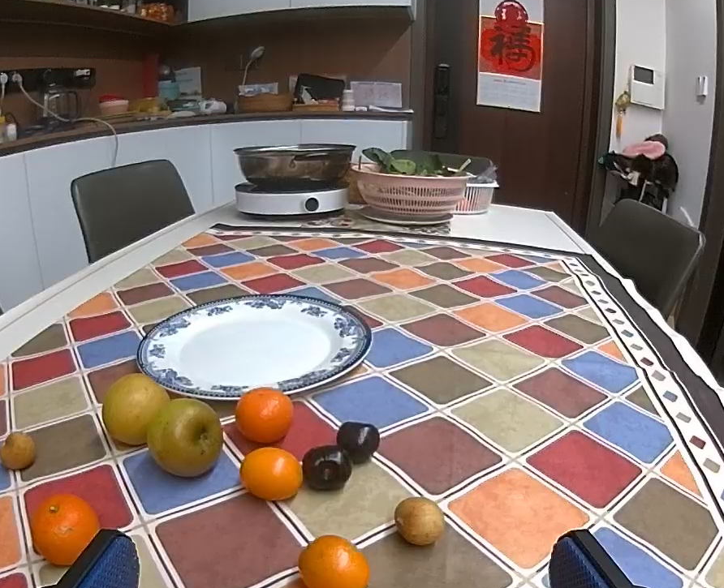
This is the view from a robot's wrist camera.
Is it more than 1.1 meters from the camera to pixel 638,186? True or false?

True

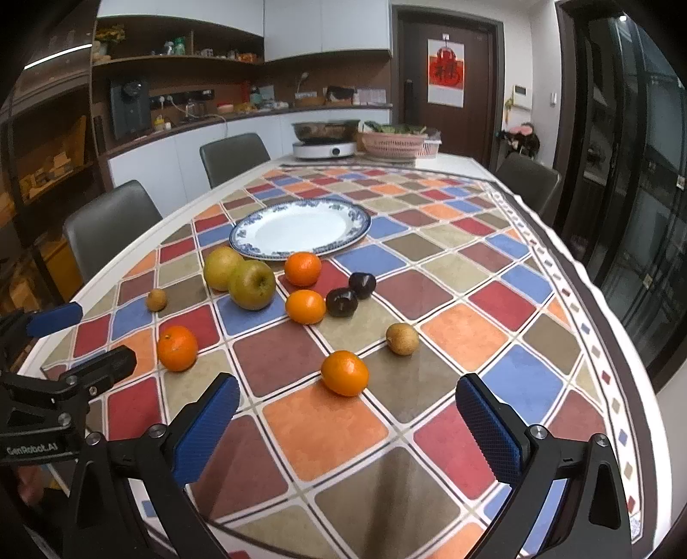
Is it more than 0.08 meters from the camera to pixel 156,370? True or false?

True

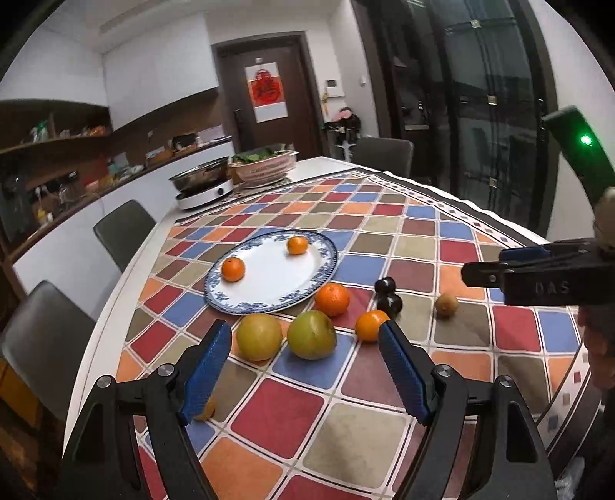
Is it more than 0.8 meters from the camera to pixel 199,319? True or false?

False

